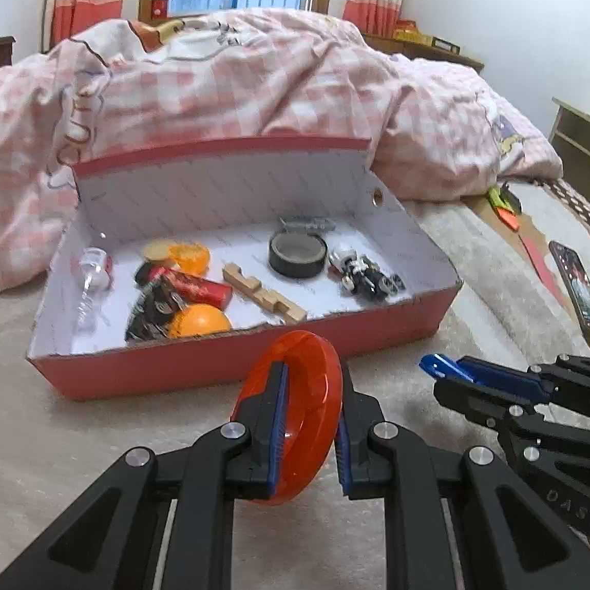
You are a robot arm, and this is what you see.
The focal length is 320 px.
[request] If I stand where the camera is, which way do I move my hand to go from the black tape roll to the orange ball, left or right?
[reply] left
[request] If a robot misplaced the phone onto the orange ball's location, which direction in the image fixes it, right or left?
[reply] right
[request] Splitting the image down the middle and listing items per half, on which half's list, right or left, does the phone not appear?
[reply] left
